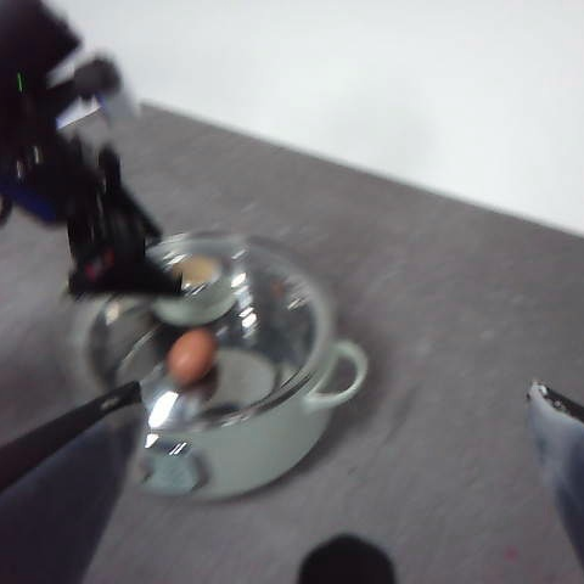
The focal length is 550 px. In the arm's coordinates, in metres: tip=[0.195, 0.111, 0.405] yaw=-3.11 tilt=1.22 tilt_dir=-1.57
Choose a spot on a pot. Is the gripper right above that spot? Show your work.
Pot: pixel (269, 451)
Going straight down, the gripper lands: below the image
Gap right in the image ≈ -0.028 m
Gap up in the image ≈ 0.177 m
Image right, in the arm's axes = (cos(yaw), sin(yaw)) = (cos(-3.11), sin(-3.11)) = (-1.000, -0.032)
Image up, in the arm's axes = (-sin(yaw), cos(yaw)) = (0.032, -1.000)
Move = gap right × image right + gap up × image up = -0.028 × (-1.000, -0.032) + 0.177 × (0.032, -1.000) = (0.034, -0.176) m
Goal = tip + move = (0.195, 0.111) + (0.034, -0.176) = (0.229, -0.065) m
Length of the move = √(0.034² + (-0.176)²) = 0.179 m
Lined up (within 0.02 m)? 0.179 ≥ 0.02, so no
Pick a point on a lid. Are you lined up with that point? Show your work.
Lid: pixel (269, 304)
Going straight down, the gripper lands: below the image
Gap right in the image ≈ -0.044 m
Gap up in the image ≈ 0.334 m
Image right, in the arm's axes = (cos(yaw), sin(yaw)) = (cos(-3.11), sin(-3.11)) = (-1.000, -0.032)
Image up, in the arm's axes = (-sin(yaw), cos(yaw)) = (0.032, -1.000)
Move = gap right × image right + gap up × image up = -0.044 × (-1.000, -0.032) + 0.334 × (0.032, -1.000) = (0.055, -0.333) m
Goal = tip + move = (0.195, 0.111) + (0.055, -0.333) = (0.250, -0.222) m
Length of the move = √(0.055² + (-0.333)²) = 0.338 m
Lined up (within 0.02 m)? 0.338 ≥ 0.02, so no
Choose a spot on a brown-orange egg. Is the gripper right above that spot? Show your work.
Brown-orange egg: pixel (192, 355)
Going straight down, the gripper lands: below the image
Gap right in the image ≈ -0.113 m
Gap up in the image ≈ 0.280 m
Image right, in the arm's axes = (cos(yaw), sin(yaw)) = (cos(-3.11), sin(-3.11)) = (-1.000, -0.032)
Image up, in the arm's axes = (-sin(yaw), cos(yaw)) = (0.032, -1.000)
Move = gap right × image right + gap up × image up = -0.113 × (-1.000, -0.032) + 0.280 × (0.032, -1.000) = (0.122, -0.276) m
Goal = tip + move = (0.195, 0.111) + (0.122, -0.276) = (0.317, -0.165) m
Length of the move = √(0.122² + (-0.276)²) = 0.302 m
Lined up (within 0.02 m)? 0.302 ≥ 0.02, so no
